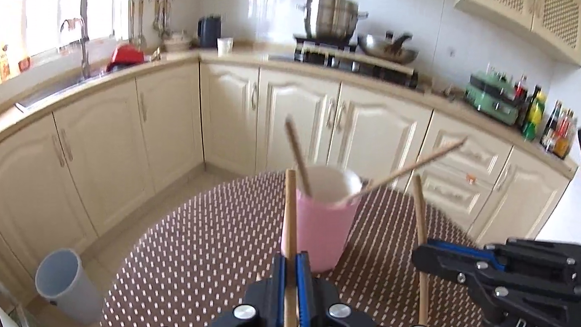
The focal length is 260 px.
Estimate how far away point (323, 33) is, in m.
1.115
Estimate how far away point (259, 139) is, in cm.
139.3
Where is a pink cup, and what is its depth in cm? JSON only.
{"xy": [323, 220], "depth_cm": 26.4}
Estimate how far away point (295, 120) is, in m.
1.230
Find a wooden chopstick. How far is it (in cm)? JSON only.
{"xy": [419, 205], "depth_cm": 15.2}
